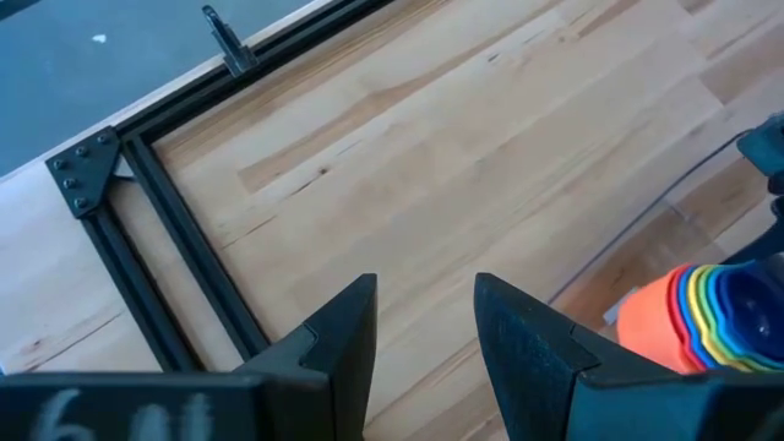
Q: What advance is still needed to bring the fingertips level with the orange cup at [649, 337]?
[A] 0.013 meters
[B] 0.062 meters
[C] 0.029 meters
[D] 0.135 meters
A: D
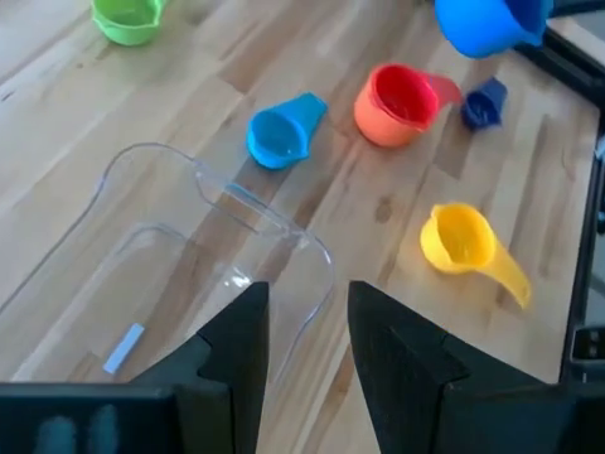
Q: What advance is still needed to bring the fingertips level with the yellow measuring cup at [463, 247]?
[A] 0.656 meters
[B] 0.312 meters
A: B
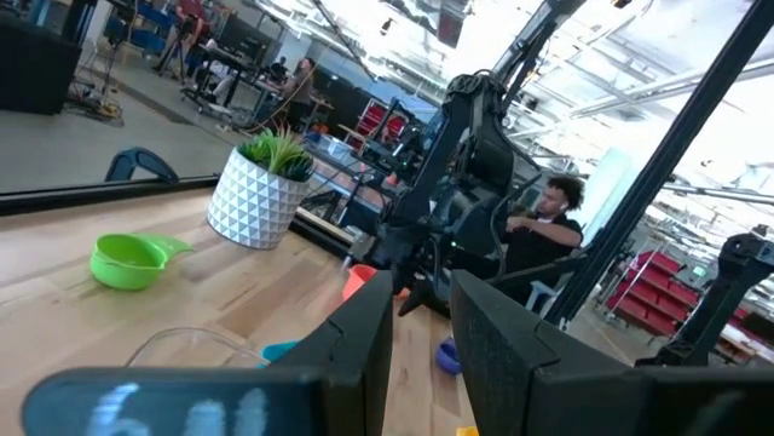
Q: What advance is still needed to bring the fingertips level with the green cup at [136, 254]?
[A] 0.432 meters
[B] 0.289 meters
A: B
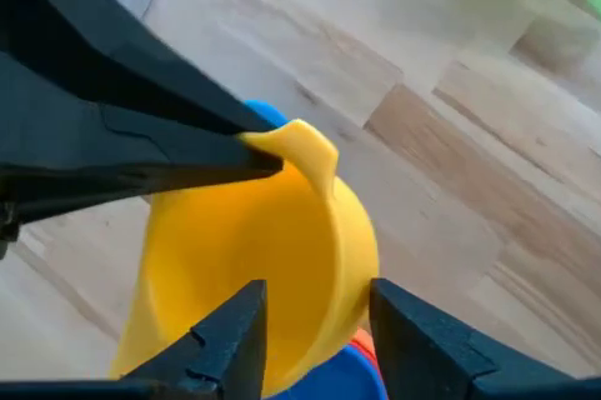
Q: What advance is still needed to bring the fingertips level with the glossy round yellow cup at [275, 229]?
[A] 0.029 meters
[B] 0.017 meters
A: A
